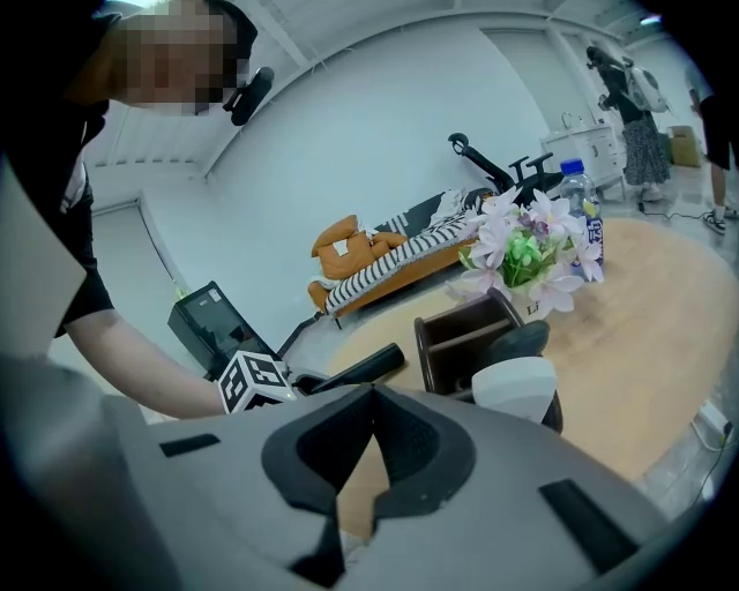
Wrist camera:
- For this image, determine the depth of the surface at (254, 227). A rough figure will do. Answer in a sentence.
- The surface at (254, 227) has a depth from the camera of 2.0 m.
- For this image, determine the depth of the surface at (510, 171). A rough figure will do. Answer in a sentence.
- Along the camera's viewing axis, the surface at (510, 171) is 1.3 m out.
- Check whether the distance from the camera to the surface at (373, 158) is below 3.6 m. Write 1 for yes and 0 for no.
- 1
- What's the as-the-crow-flies distance from the surface at (413, 405) to the surface at (510, 171)? A rough figure will do. Answer in a sentence.
- The vector from the surface at (413, 405) to the surface at (510, 171) has a length of 2.3 m.
- Depth to the surface at (374, 237), please. A rough figure will do. Answer in a sentence.
- From the lens, the surface at (374, 237) is about 1.7 m away.
- Not the pixel distance, the real one: how far is the surface at (291, 233) from the surface at (254, 227)? A rough figure will do. Answer in a sentence.
- As the crow flies, the surface at (291, 233) to the surface at (254, 227) is 0.6 m.
